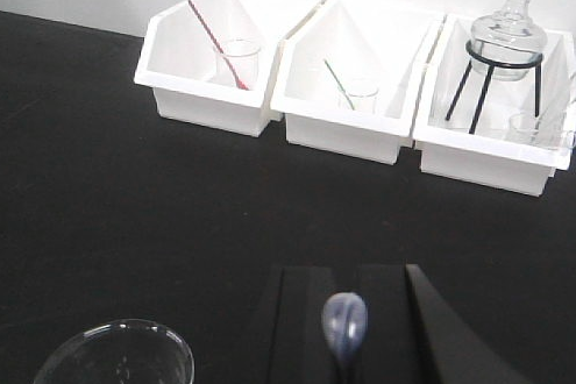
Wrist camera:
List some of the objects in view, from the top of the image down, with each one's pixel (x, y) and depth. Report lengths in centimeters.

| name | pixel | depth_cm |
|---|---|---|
| clear beaker | [236, 62] | 70.1 |
| clear beaker | [358, 93] | 66.3 |
| clear beaker | [524, 128] | 66.7 |

